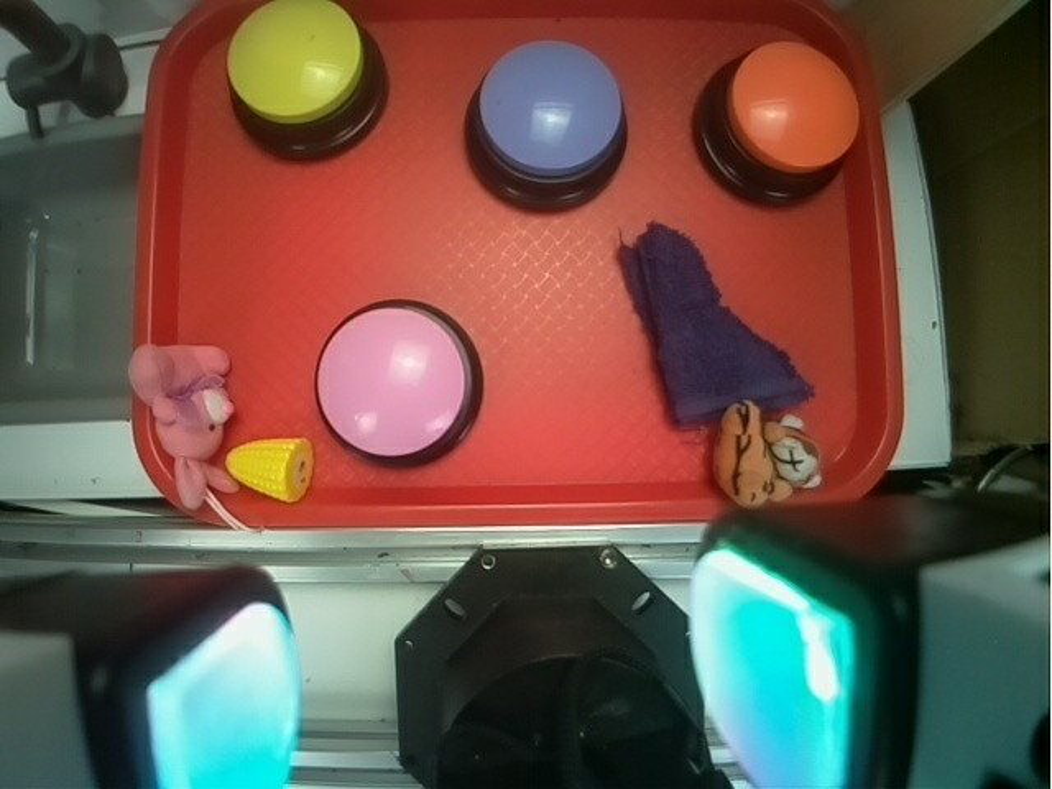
Going straight from the pink button seen at (396, 378) to the purple button seen at (546, 112) covers 15.2 centimetres.
Measured across, the pink button seen at (396, 378) comes to 8.2 centimetres.
